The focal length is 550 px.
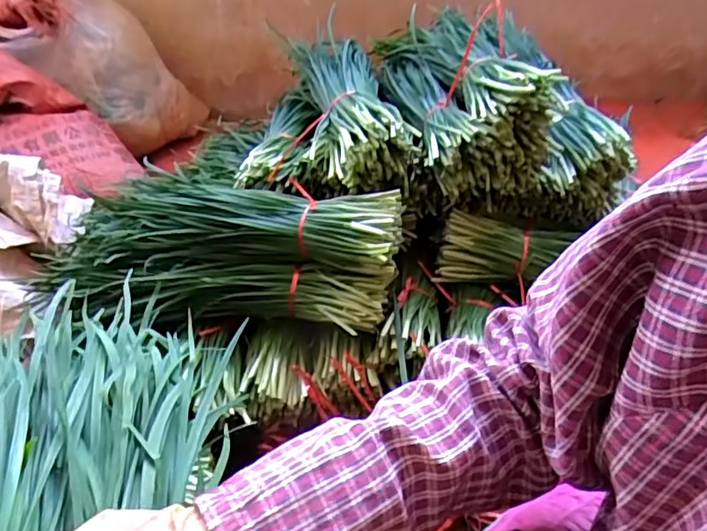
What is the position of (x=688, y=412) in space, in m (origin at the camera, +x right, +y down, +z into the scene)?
(0.132, 0.058, 0.215)

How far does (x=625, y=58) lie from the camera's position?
1568mm

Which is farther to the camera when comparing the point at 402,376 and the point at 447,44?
the point at 447,44

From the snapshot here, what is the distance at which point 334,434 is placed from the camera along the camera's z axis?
0.942ft

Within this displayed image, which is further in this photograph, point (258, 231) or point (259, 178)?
point (259, 178)

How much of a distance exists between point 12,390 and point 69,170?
88.6 cm

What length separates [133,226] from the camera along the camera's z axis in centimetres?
76.0

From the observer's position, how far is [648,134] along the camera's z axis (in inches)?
67.39

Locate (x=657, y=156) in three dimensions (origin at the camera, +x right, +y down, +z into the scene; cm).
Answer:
(95.9, -34.5, 172.4)

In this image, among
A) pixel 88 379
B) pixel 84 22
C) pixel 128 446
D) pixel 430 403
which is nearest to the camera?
pixel 430 403

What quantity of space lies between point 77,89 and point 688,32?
1617 mm

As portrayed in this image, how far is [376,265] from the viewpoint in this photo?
69.6 centimetres

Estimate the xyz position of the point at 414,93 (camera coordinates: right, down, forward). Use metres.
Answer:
(0.094, -0.268, 0.852)

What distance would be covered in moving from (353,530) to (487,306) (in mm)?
555

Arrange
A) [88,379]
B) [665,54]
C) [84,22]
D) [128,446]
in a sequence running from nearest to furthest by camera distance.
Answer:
1. [128,446]
2. [88,379]
3. [84,22]
4. [665,54]

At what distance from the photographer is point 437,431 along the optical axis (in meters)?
0.305

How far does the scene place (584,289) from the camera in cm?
23.1

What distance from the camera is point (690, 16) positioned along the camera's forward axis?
148.1 centimetres

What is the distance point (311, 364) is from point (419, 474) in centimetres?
48.7

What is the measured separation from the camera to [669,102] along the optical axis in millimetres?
1664

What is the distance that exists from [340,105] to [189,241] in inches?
11.14

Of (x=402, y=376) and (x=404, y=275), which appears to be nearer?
(x=402, y=376)

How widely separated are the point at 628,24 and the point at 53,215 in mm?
1483
